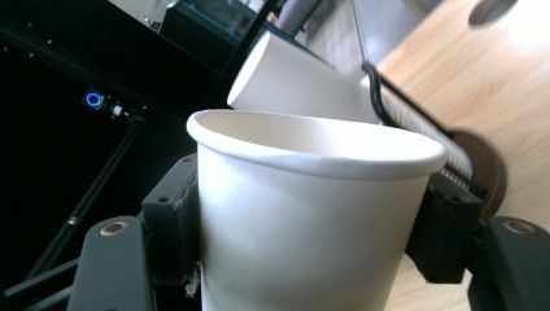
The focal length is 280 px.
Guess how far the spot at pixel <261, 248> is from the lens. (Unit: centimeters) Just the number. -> 6.2
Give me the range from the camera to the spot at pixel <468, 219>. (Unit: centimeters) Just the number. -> 6.8
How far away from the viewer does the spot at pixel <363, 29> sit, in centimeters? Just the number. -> 215.2
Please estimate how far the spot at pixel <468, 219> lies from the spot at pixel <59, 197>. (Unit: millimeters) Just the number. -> 1503
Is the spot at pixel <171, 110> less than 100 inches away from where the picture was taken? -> yes
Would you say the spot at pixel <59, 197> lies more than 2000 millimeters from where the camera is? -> no
